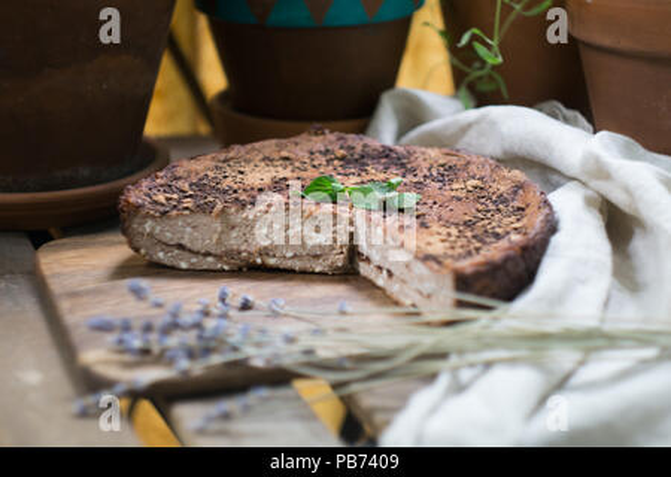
(1) Between the crust of cake near (448, 213) and the green herb sprig near (363, 194), who has larger size in reality?
Solution: The crust of cake is the bigger object.
(2) What distance separates the clay pot rim near (309, 27) from the camera? Give it in centimetres. No need to be exact.
Solution: The camera is 68 centimetres from the clay pot rim near (309, 27).
(3) I want to know how far the crust of cake near (448, 213) is from the green herb sprig near (363, 194). Give it in centimetres. No need to be exact.
Solution: They're about 4 centimetres apart.
